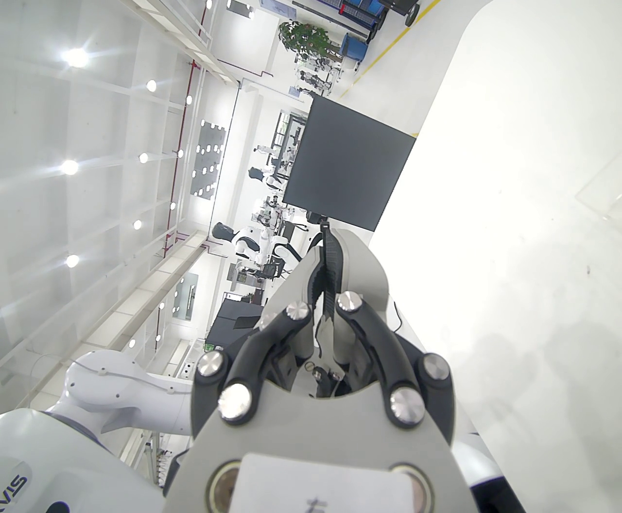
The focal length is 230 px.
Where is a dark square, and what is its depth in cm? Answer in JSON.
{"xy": [350, 165], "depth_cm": 155.1}
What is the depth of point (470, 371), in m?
0.274
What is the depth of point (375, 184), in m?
1.627
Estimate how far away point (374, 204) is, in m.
1.707
